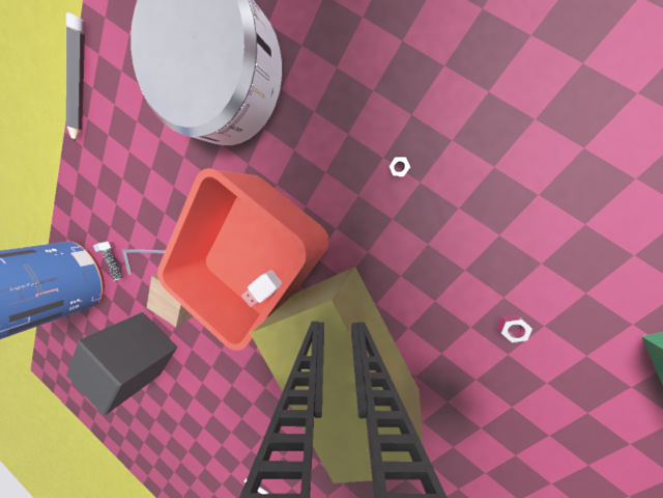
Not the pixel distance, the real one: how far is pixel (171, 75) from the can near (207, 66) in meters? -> 0.025
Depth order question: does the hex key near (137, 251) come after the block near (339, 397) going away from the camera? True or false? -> true
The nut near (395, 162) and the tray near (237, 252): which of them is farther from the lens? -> tray
